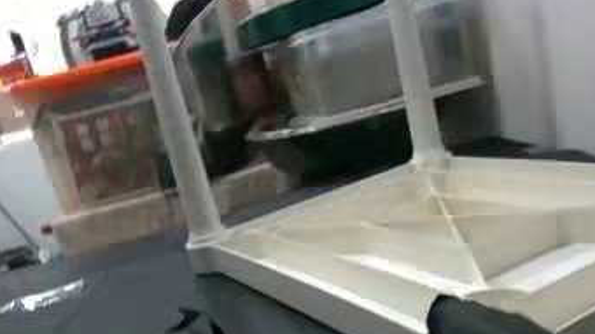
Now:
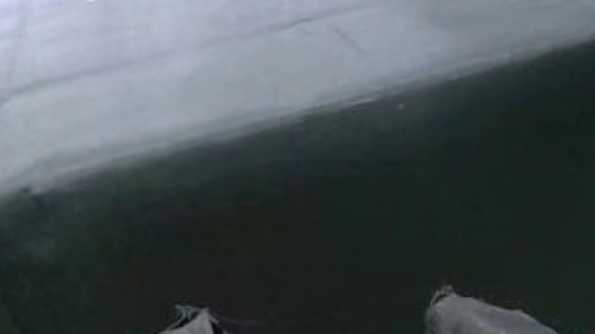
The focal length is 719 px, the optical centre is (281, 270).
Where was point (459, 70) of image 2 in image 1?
out of view
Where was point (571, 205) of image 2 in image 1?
out of view
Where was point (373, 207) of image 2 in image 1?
out of view
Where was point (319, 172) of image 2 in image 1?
out of view
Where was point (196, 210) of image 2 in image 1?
out of view
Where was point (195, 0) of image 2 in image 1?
out of view
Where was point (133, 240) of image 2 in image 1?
out of view
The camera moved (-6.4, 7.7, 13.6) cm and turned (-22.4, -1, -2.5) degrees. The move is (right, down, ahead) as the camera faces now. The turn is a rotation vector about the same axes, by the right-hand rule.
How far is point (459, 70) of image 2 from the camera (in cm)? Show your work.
Match in image 1: out of view, so can't triangulate
Estimated depth ≈ 21.2 cm
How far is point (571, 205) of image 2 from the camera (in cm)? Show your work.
Match in image 1: out of view, so can't triangulate
Estimated depth ≈ 22.3 cm
